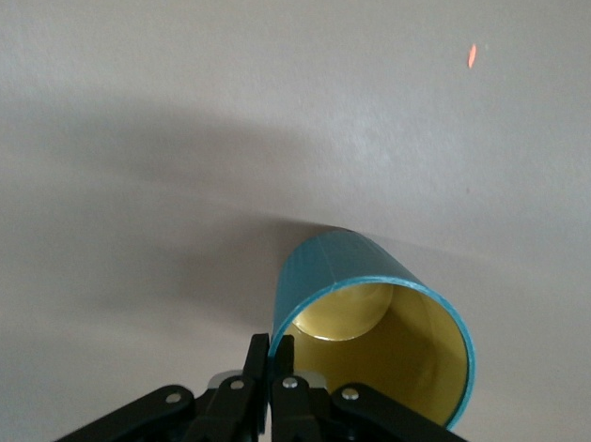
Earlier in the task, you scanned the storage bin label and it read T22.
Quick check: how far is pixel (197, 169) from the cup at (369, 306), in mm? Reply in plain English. Around 134 mm, point to point.
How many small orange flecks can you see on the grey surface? There is one small orange fleck on the surface.
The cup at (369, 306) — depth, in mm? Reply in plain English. The cup at (369, 306) sits about 227 mm away.
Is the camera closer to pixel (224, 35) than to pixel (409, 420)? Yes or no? No.
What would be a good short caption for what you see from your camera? Black gripper fingers at the rim of a teal cup with a yellow inside, against a plain grey surface.
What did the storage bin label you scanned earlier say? The storage bin label read T22.
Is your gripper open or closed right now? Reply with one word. Closed
